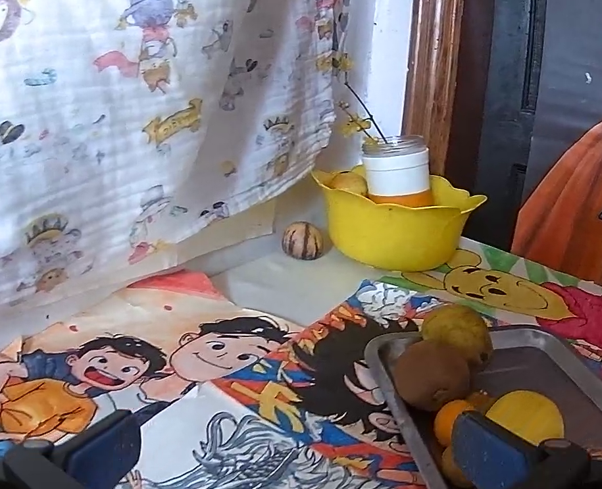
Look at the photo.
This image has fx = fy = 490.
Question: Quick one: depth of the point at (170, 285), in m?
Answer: The camera is 0.468 meters from the point at (170, 285).

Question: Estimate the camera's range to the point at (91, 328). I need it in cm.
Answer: The point at (91, 328) sits about 39.5 centimeters away.

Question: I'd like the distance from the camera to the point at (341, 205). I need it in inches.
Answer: The camera is 22.6 inches from the point at (341, 205).

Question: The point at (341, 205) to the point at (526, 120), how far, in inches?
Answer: About 19.0 inches, straight-line.

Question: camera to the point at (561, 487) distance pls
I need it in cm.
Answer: The depth is 7.1 centimeters.

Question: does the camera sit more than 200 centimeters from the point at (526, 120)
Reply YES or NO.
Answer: NO

